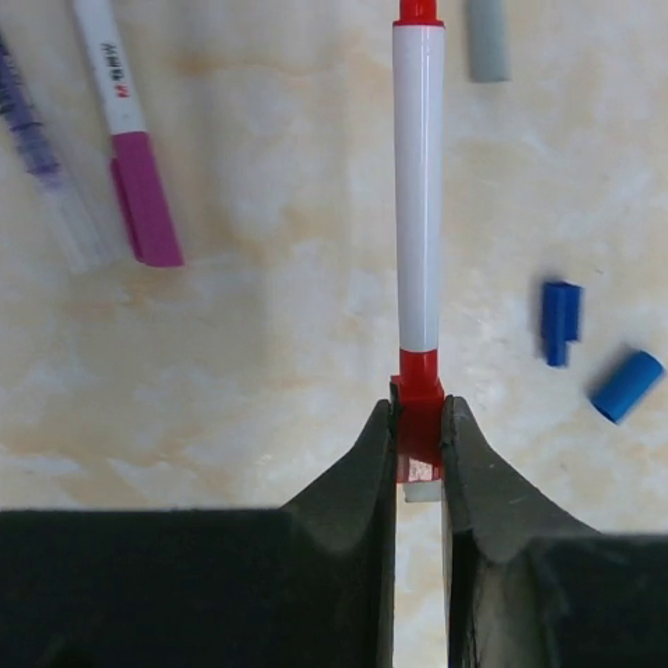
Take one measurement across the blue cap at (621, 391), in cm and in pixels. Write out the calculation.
Real span ≈ 3.2 cm
Endpoints: (602, 414), (652, 358)
Apparent span = sqrt((652 - 602)^2 + (414 - 358)^2) = 75 px
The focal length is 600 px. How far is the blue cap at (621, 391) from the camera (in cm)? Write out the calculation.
Distance from the camera = focal length * real span / apparent span = 600 * 3.2 / 75 = 25.6 cm
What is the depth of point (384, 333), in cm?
22.6
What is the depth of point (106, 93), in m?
0.175
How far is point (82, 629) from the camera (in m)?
0.031
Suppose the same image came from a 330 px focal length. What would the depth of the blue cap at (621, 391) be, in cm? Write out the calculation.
Distance from the camera = focal length * real span / apparent span = 330 * 3.2 / 75 = 14.1 cm
